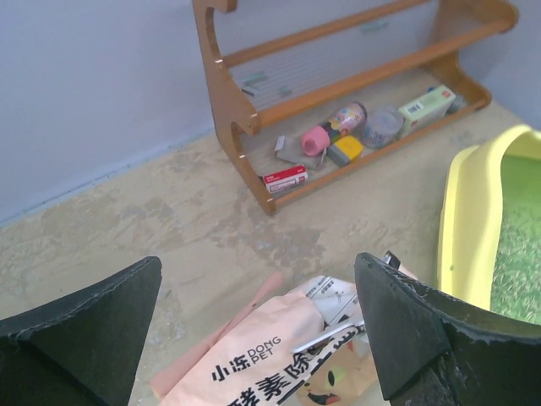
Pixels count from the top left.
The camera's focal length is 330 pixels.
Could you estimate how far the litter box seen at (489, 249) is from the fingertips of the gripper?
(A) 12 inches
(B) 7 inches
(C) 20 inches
(A)

